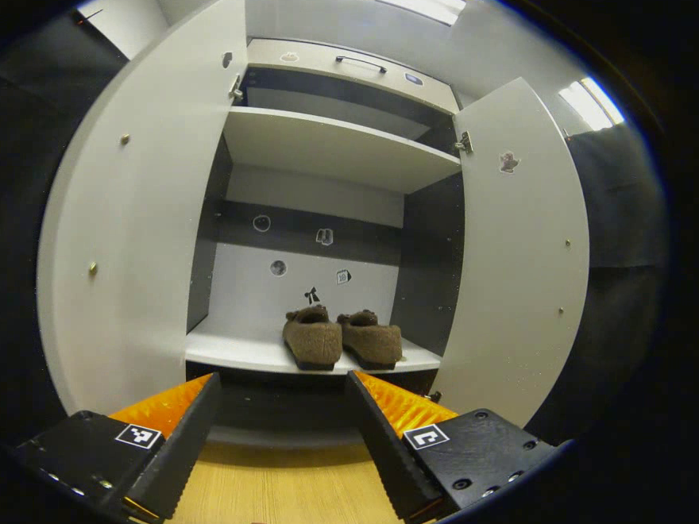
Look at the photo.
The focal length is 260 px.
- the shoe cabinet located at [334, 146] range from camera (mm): 464
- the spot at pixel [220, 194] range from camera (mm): 477
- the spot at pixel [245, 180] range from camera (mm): 564
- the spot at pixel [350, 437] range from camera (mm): 372
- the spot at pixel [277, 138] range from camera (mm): 436
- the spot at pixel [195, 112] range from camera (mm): 189
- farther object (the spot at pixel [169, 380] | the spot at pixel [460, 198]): spot at pixel [460, 198]
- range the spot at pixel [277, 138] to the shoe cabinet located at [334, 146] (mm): 116
